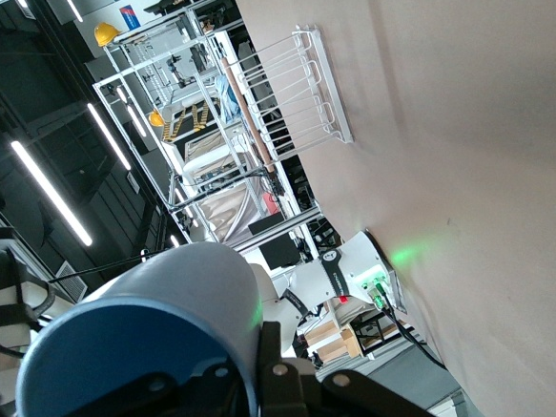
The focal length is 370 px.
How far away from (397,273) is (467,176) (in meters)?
0.554

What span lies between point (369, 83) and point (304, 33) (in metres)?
0.249

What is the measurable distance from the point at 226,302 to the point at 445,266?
0.547 metres

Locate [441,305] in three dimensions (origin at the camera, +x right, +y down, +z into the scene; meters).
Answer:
(0.318, 0.190, 0.712)

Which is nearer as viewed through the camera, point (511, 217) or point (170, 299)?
point (170, 299)

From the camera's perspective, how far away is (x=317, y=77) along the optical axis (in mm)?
803

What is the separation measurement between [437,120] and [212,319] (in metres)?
0.392

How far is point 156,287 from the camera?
12.7 centimetres

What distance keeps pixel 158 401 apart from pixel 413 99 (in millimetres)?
449

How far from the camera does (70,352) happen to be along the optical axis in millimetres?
144

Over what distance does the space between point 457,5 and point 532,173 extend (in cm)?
16.0

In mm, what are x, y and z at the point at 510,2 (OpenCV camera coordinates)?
(168, -149, 261)

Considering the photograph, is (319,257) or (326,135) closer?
(326,135)

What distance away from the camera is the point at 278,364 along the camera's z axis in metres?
0.120

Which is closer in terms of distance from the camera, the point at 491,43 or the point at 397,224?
the point at 491,43

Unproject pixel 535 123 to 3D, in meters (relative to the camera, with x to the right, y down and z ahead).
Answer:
(0.206, -0.068, 0.289)

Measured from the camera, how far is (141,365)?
0.590 ft

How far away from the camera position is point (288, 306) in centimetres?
90.1

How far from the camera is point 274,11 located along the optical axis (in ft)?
2.980

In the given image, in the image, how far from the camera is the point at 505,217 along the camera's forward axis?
1.253 feet

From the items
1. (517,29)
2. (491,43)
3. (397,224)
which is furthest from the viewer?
(397,224)

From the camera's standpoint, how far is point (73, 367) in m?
0.146

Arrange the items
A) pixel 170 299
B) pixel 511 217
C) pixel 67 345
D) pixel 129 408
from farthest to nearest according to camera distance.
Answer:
pixel 511 217
pixel 67 345
pixel 170 299
pixel 129 408
